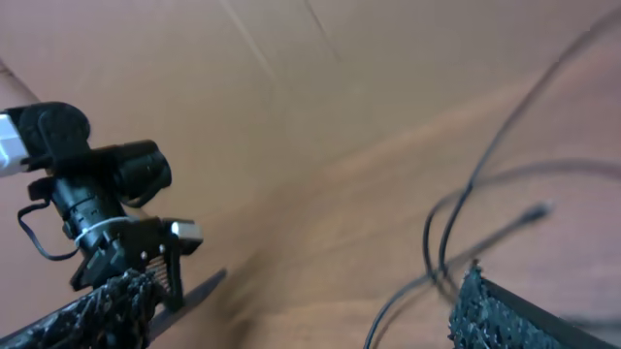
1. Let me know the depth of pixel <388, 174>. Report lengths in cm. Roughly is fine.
approximately 51 cm
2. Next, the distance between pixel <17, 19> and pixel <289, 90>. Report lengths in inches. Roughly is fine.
approximately 27 in
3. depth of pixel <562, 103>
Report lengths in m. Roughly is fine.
approximately 0.40 m
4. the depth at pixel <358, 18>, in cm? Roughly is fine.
approximately 54 cm
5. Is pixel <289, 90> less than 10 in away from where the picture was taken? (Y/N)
N
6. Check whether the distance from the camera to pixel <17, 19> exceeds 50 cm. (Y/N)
Y
